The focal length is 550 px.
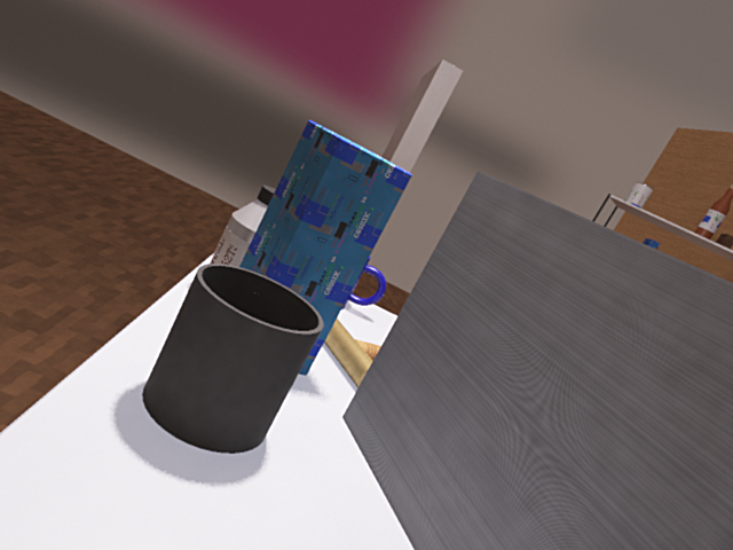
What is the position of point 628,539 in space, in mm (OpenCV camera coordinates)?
(112, 113, 236)

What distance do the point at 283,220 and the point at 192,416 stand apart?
17.8 centimetres

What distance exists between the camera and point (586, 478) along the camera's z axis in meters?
0.260

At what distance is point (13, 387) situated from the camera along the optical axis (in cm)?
152.0

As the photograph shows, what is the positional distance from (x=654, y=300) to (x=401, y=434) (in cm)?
19.0

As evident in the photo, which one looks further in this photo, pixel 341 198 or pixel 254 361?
pixel 341 198

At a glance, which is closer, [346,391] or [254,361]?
[254,361]

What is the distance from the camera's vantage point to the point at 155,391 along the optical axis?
332 mm

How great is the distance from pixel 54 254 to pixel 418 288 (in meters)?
2.387

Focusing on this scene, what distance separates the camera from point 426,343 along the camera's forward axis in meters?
0.388

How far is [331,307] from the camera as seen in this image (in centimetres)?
46.4

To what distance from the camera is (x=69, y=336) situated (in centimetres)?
187.1

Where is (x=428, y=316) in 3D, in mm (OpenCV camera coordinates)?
(45, 30, 395)

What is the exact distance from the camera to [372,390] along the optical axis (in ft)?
1.388

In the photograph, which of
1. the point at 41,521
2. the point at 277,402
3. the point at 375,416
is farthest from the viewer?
the point at 375,416

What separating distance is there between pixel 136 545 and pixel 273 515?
79mm

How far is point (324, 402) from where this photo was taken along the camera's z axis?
45.5 centimetres

